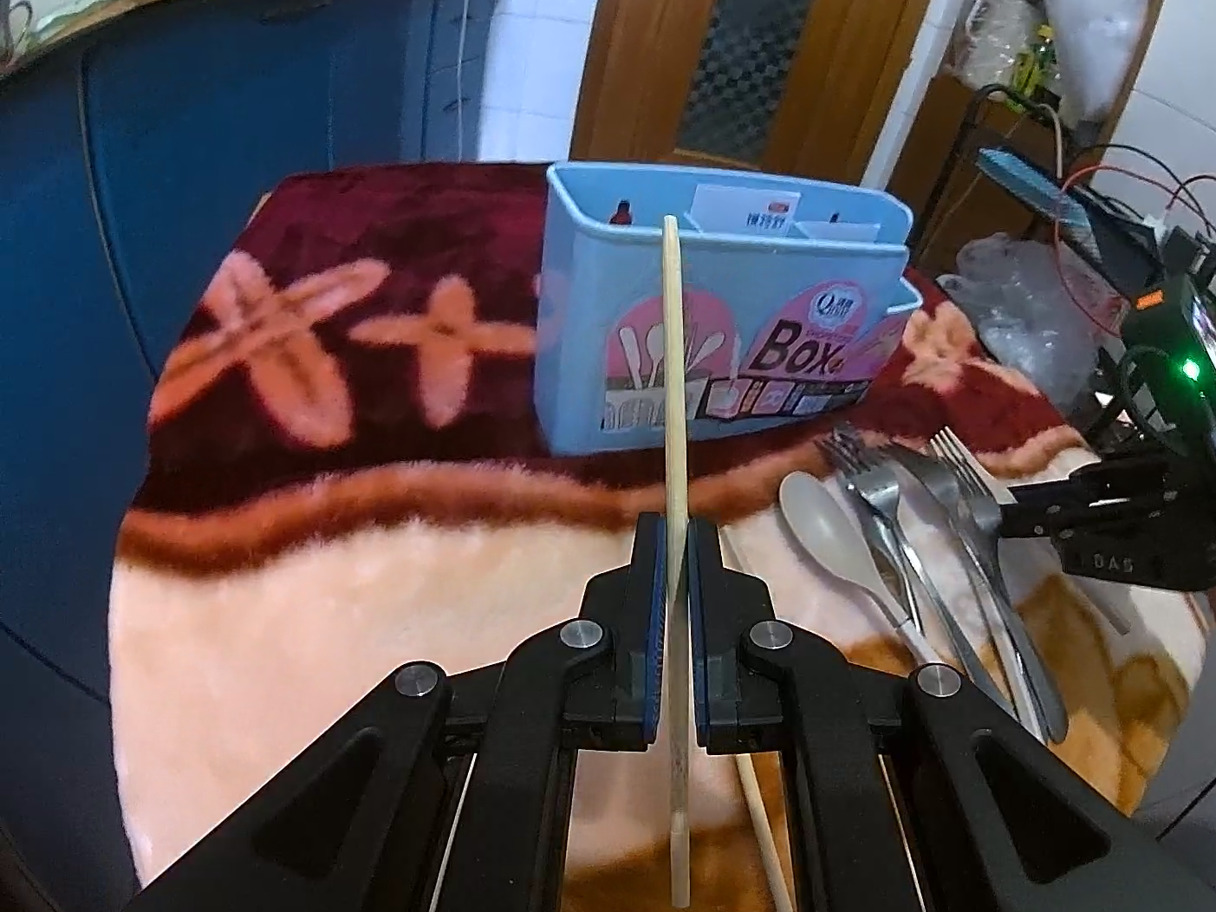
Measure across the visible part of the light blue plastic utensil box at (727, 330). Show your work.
Physical size ≈ 12.3 cm
Edge pixels: (722, 439), (736, 171)
Size in pixels = sqrt((736 - 722)^2 + (439 - 171)^2) = 268 px
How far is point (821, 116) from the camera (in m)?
1.338
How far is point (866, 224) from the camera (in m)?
0.280
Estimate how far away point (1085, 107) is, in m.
0.570
